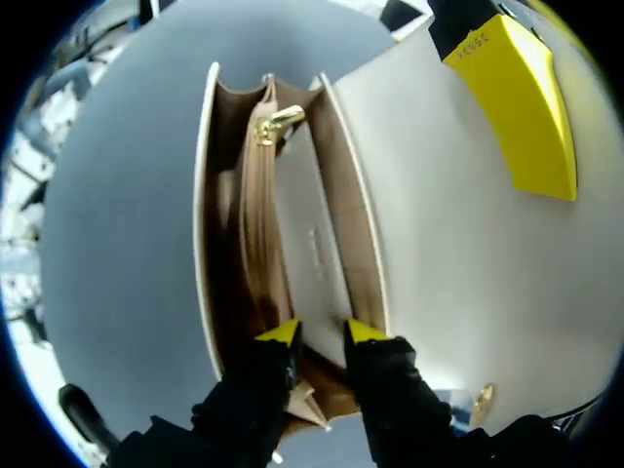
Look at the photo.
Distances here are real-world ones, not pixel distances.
- point (394, 367) ↔ point (383, 362) distance: 5 millimeters.
- point (162, 213) depth from viewpoint: 151 millimeters.
- point (162, 190) depth value: 152 millimeters.
- lens-to-point (383, 362) distance: 68 millimeters.
- depth margin point (171, 294) over point (394, 367): 82 millimeters.
- depth reading for point (149, 206): 145 millimeters.
- depth of point (178, 253): 155 millimeters.
